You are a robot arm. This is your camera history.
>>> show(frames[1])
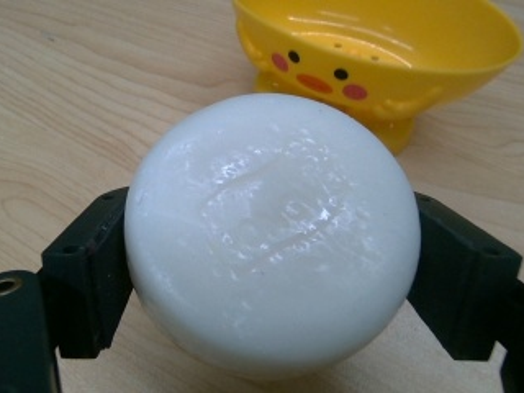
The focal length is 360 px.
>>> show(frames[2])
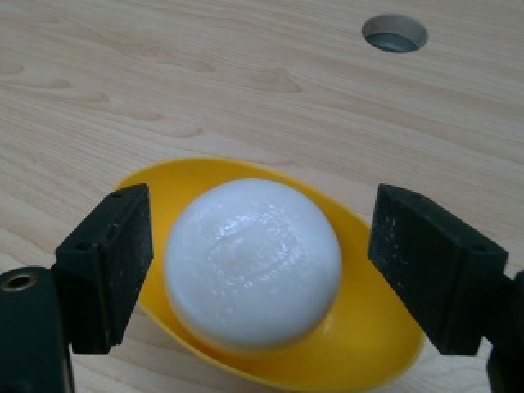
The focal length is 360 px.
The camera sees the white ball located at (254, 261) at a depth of 124mm.
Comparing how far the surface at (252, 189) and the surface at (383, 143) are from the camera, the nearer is the surface at (252, 189).
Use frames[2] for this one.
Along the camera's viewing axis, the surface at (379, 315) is 133mm out.
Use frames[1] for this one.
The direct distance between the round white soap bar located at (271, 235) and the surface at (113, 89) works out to 181mm.
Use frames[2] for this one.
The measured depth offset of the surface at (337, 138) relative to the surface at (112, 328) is 163mm.
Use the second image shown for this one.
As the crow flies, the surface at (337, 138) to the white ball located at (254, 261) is 135mm.
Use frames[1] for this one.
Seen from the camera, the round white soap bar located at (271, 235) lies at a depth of 71mm.
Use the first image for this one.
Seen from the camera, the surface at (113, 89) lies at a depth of 209mm.
